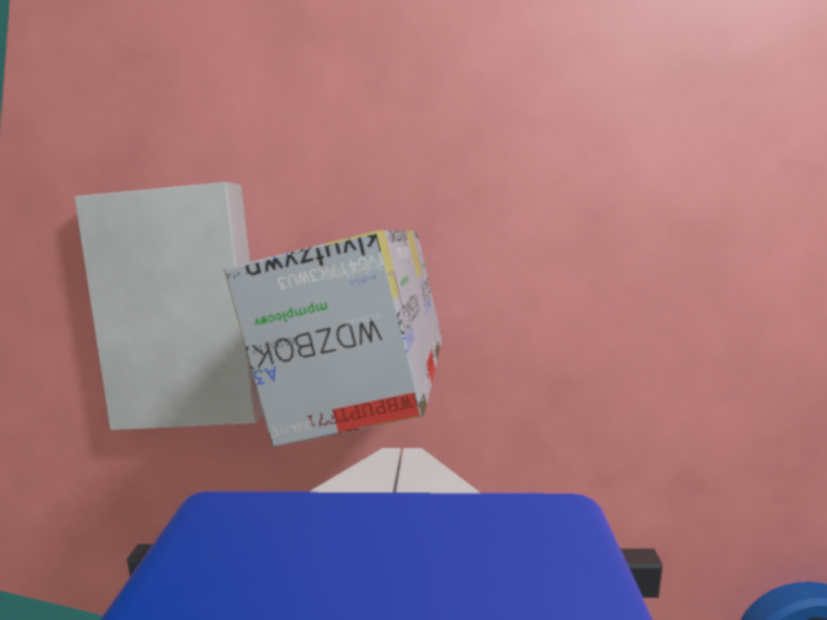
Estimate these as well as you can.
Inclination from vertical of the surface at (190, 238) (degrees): 90
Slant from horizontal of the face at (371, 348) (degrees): 0
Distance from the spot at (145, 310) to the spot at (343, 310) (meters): 0.208
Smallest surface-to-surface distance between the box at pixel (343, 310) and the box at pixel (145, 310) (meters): 0.051
